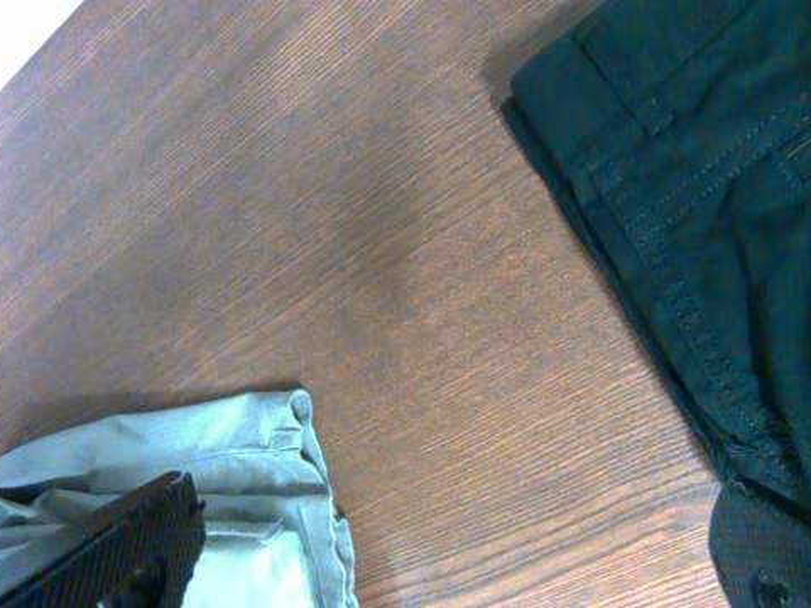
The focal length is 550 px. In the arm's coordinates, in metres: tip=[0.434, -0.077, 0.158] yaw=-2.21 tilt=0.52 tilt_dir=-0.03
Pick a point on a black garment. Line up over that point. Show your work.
Black garment: pixel (800, 222)
Going straight down, the gripper lands at: (569, 374)
Offset right in the picture ≈ 0.089 m
Offset up in the picture ≈ 0.065 m
Picture right, in the arm's axes = (cos(yaw), sin(yaw)) = (cos(-2.21), sin(-2.21)) = (-0.597, -0.803)
Picture up, in the arm's axes = (-sin(yaw), cos(yaw)) = (0.803, -0.597)
Move = offset right * picture right + offset up * picture up = 0.089 * (-0.597, -0.803) + 0.065 * (0.803, -0.597) = (-0.001, -0.110) m
Goal = tip + move = (0.434, -0.077) + (-0.001, -0.110) = (0.433, -0.187) m
Distance to move = sqrt((-0.001)^2 + (-0.110)^2) = 0.110 m
Lined up before the move (within 0.02 m)? 0.110 >= 0.02, so no
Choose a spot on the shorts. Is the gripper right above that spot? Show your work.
Shorts: pixel (176, 456)
Going straight down, the gripper lands at: (569, 374)
Offset right in the picture ≈ -0.230 m
Offset up in the picture ≈ -0.060 m
Picture right, in the arm's axes = (cos(yaw), sin(yaw)) = (cos(-2.21), sin(-2.21)) = (-0.597, -0.803)
Picture up, in the arm's axes = (-sin(yaw), cos(yaw)) = (0.803, -0.597)
Move = offset right * picture right + offset up * picture up = -0.230 * (-0.597, -0.803) + (-0.060) * (0.803, -0.597) = (0.089, 0.221) m
Goal = tip + move = (0.434, -0.077) + (0.089, 0.221) = (0.523, 0.144) m
Distance to move = sqrt(0.089^2 + 0.221^2) = 0.238 m
Lined up (within 0.02 m)? 0.238 >= 0.02, so no
